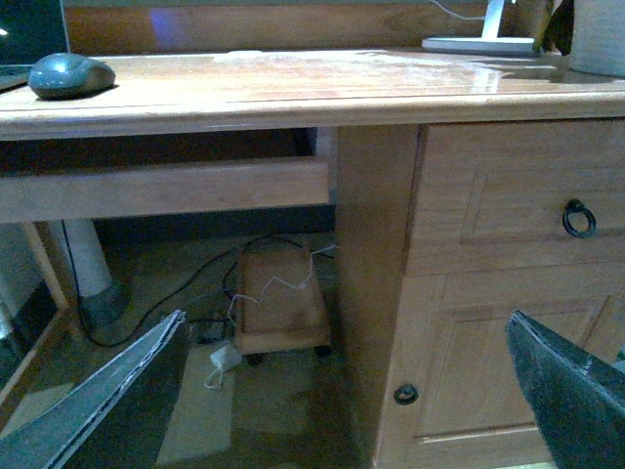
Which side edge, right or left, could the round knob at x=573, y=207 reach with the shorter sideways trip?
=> Right
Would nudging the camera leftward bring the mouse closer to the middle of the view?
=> Yes
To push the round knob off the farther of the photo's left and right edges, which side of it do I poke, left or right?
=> Right
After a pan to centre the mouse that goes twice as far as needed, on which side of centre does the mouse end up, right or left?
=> Right
